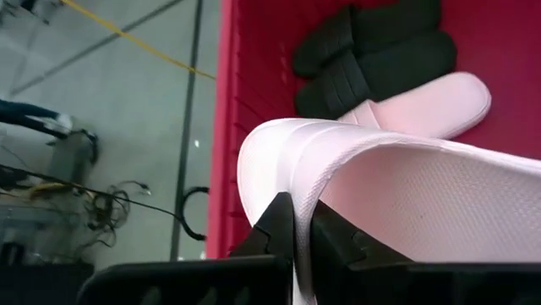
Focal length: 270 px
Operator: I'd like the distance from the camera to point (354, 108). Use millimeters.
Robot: 398
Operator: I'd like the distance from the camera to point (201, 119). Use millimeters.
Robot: 1907
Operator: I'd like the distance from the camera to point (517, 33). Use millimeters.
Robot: 360
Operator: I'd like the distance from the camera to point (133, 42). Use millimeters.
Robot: 2685
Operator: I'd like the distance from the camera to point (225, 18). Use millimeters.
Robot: 342
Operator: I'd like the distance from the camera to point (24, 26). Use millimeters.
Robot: 4514
